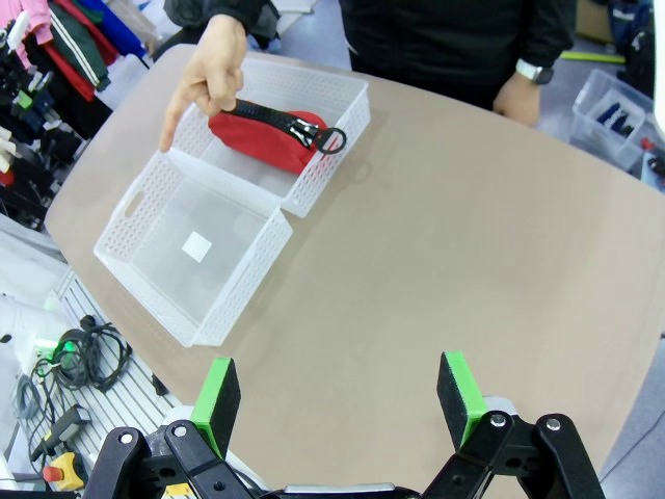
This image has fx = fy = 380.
Depth estimate for the point at [379, 337], please. In millimeters, please. No need to be exact. 440 mm
How far does the point at [464, 218] lie from the point of view of this shot? In millimeters, please. No need to be exact. 460 mm
So how far away from us is the point at [572, 141] in this picture? In millimeters, please. No need to be exact. 1374 mm
Estimate the true distance between the point at [259, 114] and the point at [572, 141]. In millimeters, please. No need to be exact. 1481 mm
The point at [434, 151] or the point at [593, 393]: which one is nearer the camera? the point at [593, 393]
